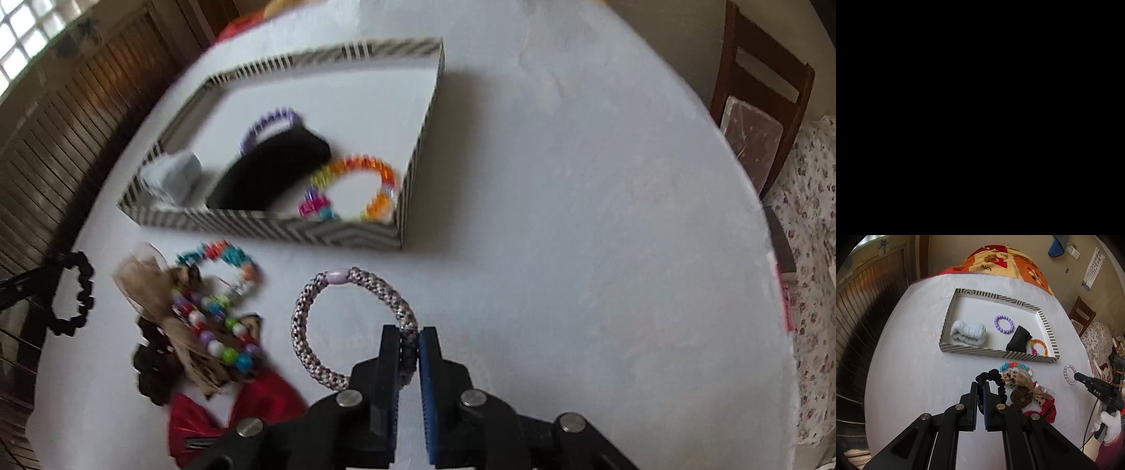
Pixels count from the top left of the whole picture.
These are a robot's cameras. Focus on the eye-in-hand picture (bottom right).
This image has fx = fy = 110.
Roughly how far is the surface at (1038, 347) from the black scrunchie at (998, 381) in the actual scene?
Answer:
About 0.24 metres apart.
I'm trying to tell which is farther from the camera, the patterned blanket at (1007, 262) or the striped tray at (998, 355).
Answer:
My answer is the patterned blanket.
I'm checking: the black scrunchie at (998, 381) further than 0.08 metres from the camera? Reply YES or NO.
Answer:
YES
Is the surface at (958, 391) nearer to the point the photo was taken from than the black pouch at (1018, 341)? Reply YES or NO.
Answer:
YES
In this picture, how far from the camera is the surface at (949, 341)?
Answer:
Maybe 0.26 metres.
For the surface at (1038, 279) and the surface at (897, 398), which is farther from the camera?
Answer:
The surface at (1038, 279) lies farther out.
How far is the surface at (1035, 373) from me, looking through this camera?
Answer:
The surface at (1035, 373) sits about 0.27 metres away.
